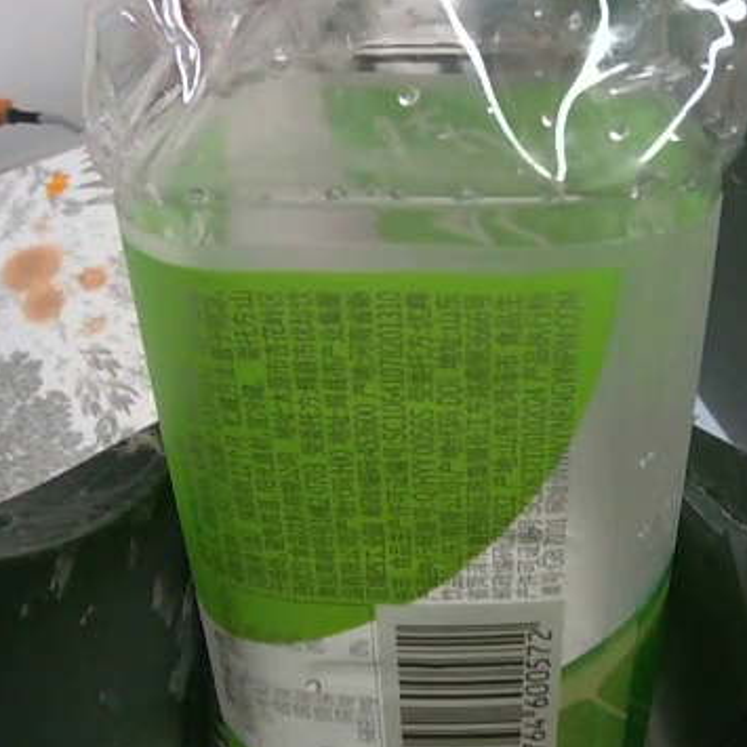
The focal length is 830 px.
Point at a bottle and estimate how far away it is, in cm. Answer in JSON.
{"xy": [417, 104], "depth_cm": 5.7}
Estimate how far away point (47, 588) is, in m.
0.061
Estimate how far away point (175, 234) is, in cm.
6.2
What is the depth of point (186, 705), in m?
0.089
